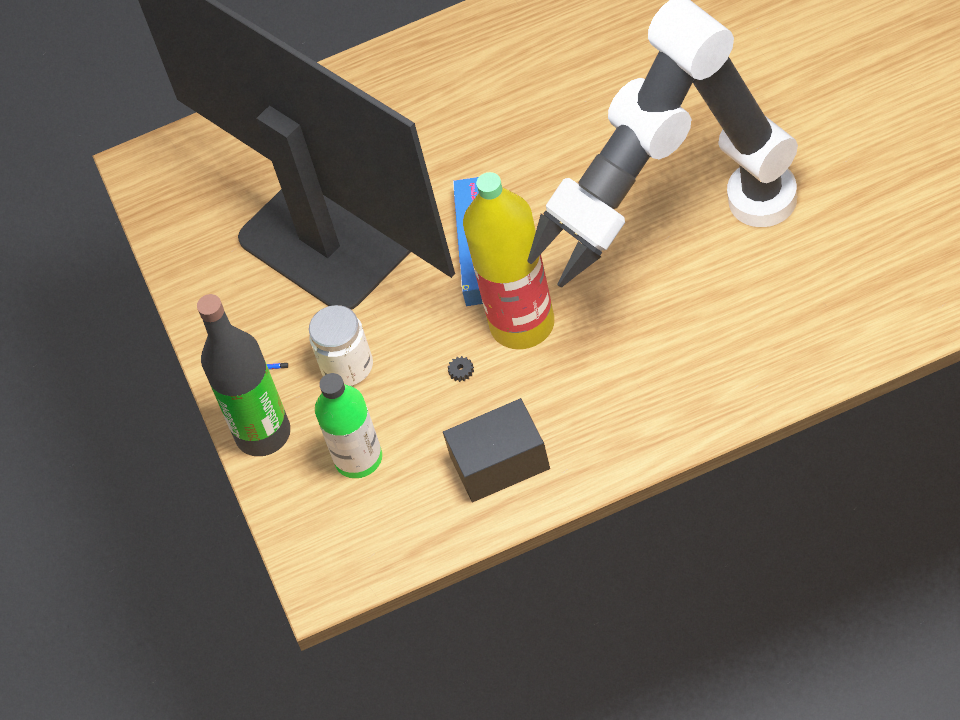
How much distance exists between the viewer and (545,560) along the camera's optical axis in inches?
157.83

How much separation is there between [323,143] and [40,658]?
1219 mm

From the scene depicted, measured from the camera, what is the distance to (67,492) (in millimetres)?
4211

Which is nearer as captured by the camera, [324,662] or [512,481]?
[512,481]

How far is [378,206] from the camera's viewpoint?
10.688ft

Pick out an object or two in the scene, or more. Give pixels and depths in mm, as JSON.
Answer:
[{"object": "gear", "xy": [461, 365], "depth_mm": 3329}]

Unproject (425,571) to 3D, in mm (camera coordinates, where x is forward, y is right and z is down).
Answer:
(3178, -69, 266)

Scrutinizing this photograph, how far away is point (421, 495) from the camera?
3.239 meters

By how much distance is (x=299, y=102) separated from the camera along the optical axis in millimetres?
3187

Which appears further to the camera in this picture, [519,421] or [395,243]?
[395,243]

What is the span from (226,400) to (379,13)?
1.647 meters

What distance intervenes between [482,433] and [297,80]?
1.640ft

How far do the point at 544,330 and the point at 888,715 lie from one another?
900 mm

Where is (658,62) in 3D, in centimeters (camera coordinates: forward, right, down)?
(305.6, 21.6, -36.0)

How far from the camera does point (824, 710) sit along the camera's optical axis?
3801mm

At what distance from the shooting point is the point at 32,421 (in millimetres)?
4299

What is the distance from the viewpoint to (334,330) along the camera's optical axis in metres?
3.276

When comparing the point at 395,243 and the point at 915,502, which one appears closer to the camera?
the point at 395,243
